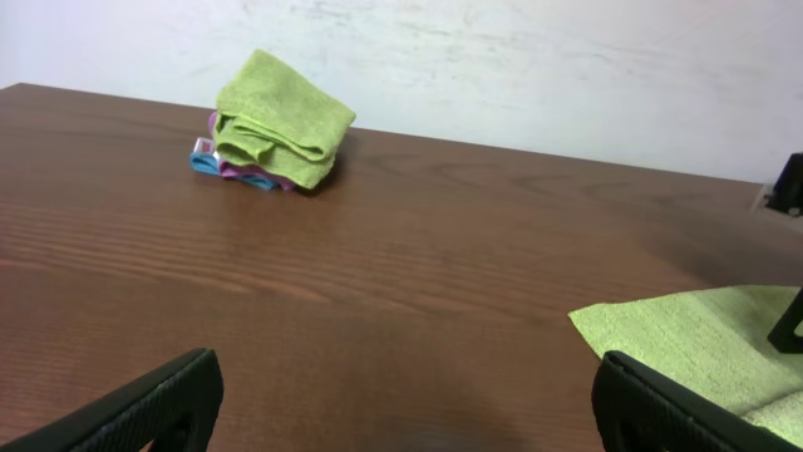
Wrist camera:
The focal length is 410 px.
**Question:** Would a 200 millimetres slot accommodate the green cloth near 282,124 widthwise?
**Answer:** yes

**Question:** Range to the green cloth near 282,124? Use a full sentence.
**Answer:** Seen from the camera, the green cloth near 282,124 lies at a depth of 406 millimetres.

